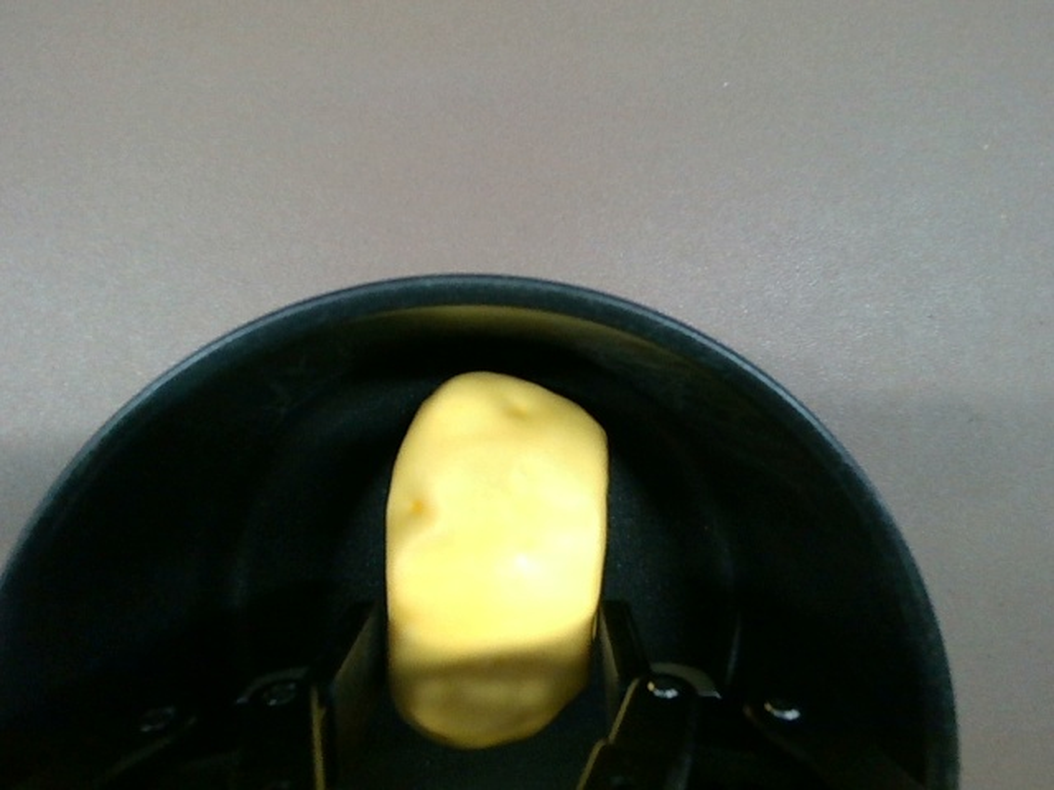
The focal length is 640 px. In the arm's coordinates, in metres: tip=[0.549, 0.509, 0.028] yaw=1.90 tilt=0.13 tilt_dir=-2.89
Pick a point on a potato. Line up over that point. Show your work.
Potato: pixel (494, 545)
Going straight down, the gripper lands at: (488, 629)
Gap right in the image: about 0.003 m
Gap up in the image: about 0.027 m
Image right, in the arm's axes = (cos(yaw), sin(yaw)) = (cos(1.90), sin(1.90)) = (-0.323, 0.946)
Image up, in the arm's axes = (-sin(yaw), cos(yaw)) = (-0.946, -0.323)
Move = gap right * image right + gap up * image up = 0.003 * (-0.323, 0.946) + 0.027 * (-0.946, -0.323) = (-0.027, -0.006) m
New position = tip + move = (0.549, 0.509) + (-0.027, -0.006) = (0.522, 0.503) m
Length of the move = sqrt((-0.027)^2 + (-0.006)^2) = 0.028 m
Lined up to begin with (within 0.02 m)? 0.028 >= 0.02, so no
